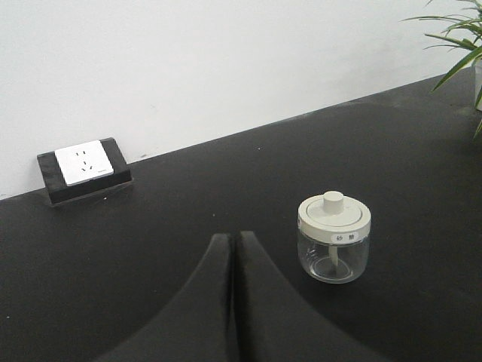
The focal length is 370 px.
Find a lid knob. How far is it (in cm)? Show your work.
Pixel: (334, 207)
Edge pixels: (333, 191), (333, 214)
Apparent span = 214 - 191 = 23 px
Physical span ~ 2.7 cm
Depth = focal length * physical span / apparent span = 370 * 2.7 / 23 = 43.4 cm
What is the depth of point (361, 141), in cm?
82.3
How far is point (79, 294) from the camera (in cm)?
45.0
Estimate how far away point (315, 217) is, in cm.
40.9
